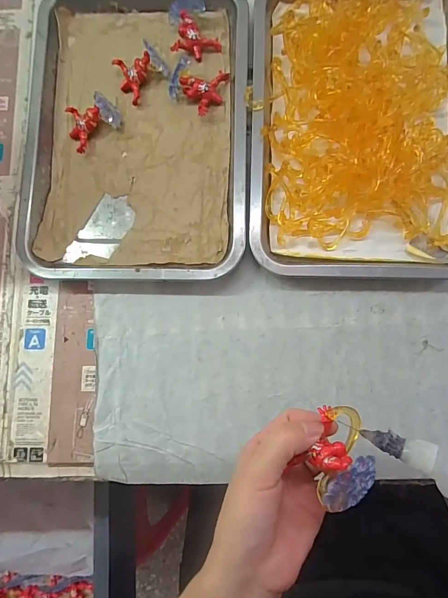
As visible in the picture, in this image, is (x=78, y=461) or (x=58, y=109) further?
(x=58, y=109)

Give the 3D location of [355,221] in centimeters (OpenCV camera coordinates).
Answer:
(12.8, -7.4, 33.6)

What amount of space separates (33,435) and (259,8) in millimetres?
470

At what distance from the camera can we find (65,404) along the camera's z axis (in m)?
0.329

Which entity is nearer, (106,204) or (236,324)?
(236,324)

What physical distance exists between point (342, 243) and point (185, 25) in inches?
10.76

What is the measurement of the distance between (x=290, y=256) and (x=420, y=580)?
0.336m

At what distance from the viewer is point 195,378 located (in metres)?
0.324

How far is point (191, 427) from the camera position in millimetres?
314

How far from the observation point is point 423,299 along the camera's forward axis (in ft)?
1.039

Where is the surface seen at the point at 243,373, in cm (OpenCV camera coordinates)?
(1.8, 7.0, 32.1)

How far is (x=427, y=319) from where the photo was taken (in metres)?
0.313

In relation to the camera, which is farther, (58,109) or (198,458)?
(58,109)

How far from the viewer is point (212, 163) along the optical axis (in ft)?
1.187

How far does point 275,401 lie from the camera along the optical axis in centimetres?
31.3

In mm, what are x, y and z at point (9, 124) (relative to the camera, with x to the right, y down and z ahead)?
(-222, -180, 394)

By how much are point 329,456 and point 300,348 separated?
5.31 inches

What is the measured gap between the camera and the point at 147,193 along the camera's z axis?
14.15 inches

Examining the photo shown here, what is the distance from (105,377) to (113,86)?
30.0 centimetres

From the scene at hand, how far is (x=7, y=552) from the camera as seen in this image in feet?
1.755

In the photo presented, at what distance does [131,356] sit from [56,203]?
6.79 inches
